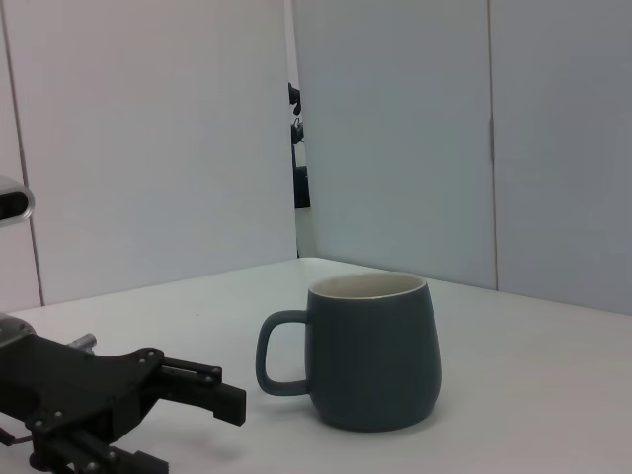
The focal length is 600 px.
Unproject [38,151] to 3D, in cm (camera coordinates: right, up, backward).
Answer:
(-35.3, 10.8, -74.9)

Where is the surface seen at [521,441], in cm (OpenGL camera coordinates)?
(11.5, -11.7, -34.8)

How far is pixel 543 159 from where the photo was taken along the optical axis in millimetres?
614

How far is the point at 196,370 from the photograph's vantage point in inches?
14.71

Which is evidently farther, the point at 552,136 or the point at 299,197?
the point at 299,197

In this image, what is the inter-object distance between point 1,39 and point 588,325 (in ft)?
2.35

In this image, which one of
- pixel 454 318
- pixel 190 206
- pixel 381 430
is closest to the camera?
pixel 381 430

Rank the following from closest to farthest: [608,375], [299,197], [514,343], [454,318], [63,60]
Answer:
[608,375]
[514,343]
[454,318]
[63,60]
[299,197]

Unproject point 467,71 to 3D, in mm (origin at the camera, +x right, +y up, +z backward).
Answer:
(163, 188, -677)

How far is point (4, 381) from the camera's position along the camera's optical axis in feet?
1.09

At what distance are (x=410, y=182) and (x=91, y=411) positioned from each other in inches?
21.77

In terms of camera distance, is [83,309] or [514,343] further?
[83,309]

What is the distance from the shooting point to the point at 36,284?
766mm

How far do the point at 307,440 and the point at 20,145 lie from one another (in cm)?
56.7

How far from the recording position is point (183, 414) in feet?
1.39

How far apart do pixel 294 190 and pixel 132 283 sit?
32.0cm

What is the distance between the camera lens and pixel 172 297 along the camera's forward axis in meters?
0.79

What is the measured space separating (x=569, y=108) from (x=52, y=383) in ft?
1.65

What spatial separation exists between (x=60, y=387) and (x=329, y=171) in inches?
25.73

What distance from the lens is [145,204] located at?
0.84 meters

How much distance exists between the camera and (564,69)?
58.0 cm

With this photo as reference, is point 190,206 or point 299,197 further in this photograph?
point 299,197

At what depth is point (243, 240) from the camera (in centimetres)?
93.2
